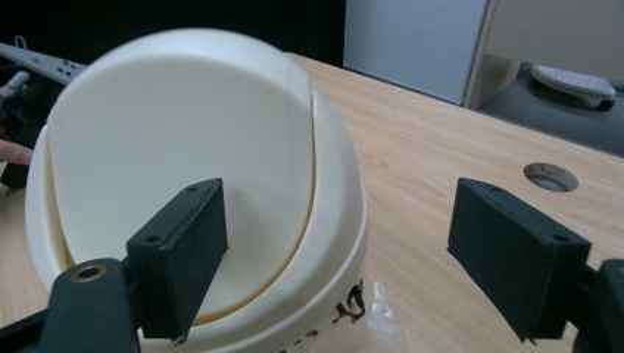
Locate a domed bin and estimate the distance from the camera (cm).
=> x=161, y=146, 12 centimetres
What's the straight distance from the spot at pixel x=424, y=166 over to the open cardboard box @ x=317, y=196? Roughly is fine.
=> This image doesn't seem to have an open cardboard box in it.
